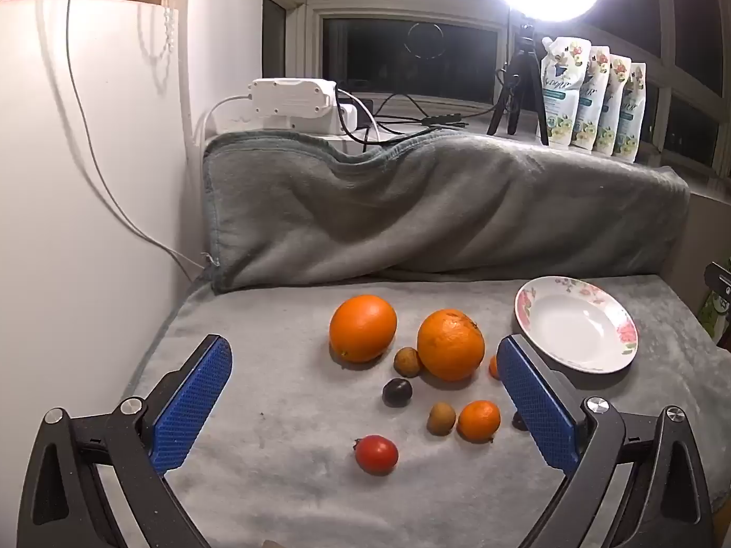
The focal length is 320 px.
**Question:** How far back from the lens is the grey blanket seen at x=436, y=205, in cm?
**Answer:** 40.2 cm.

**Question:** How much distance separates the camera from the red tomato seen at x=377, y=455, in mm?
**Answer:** The depth is 206 mm.

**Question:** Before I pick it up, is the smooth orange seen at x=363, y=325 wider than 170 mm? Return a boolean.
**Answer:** false

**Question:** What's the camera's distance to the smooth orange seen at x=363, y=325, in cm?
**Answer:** That's 30.3 cm.

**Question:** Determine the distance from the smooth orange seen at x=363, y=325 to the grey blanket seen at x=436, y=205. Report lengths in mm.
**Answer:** Around 186 mm, point to point.

